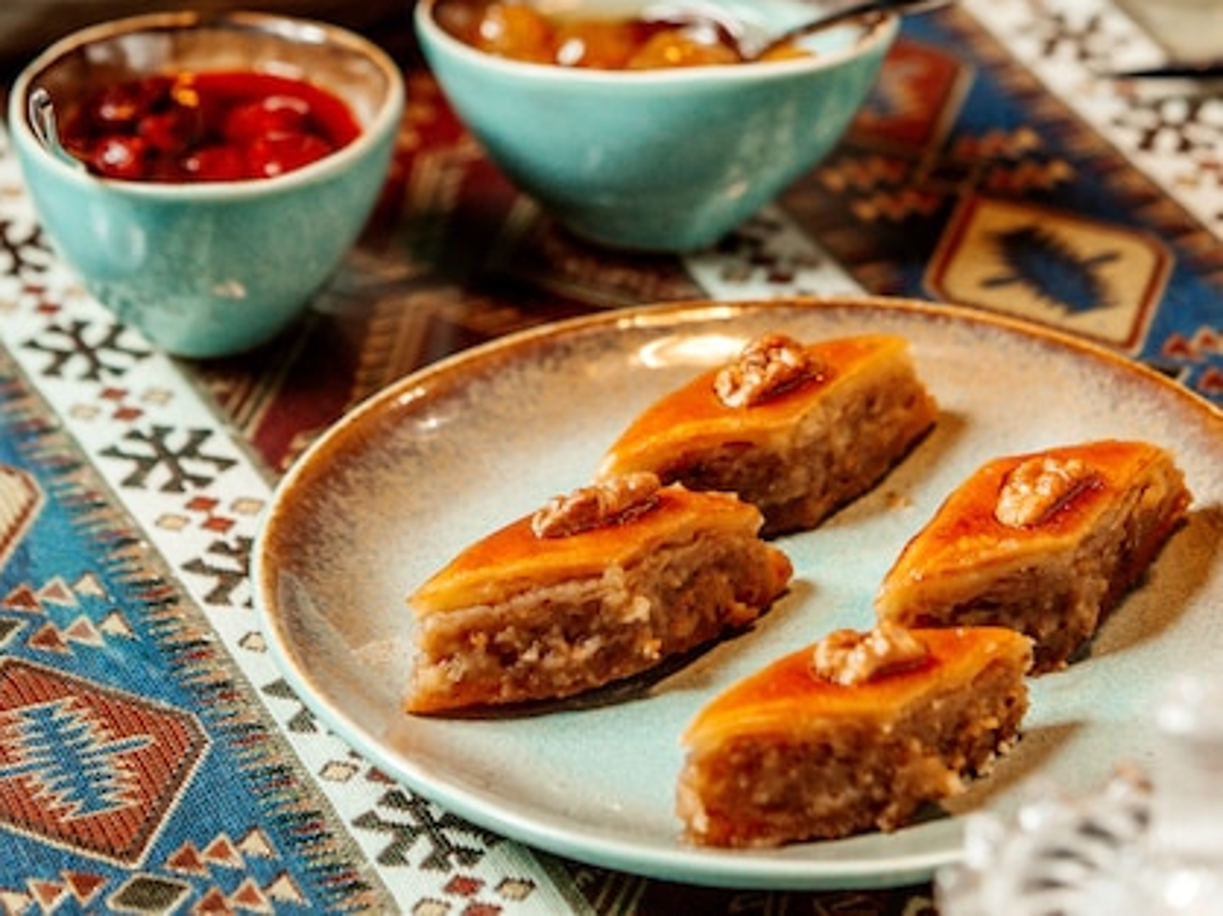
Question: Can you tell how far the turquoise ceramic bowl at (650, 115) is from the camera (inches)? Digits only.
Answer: 38.0

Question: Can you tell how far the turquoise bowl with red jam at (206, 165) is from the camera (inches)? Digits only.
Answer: 37.7

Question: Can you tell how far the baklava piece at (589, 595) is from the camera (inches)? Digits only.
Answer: 32.9

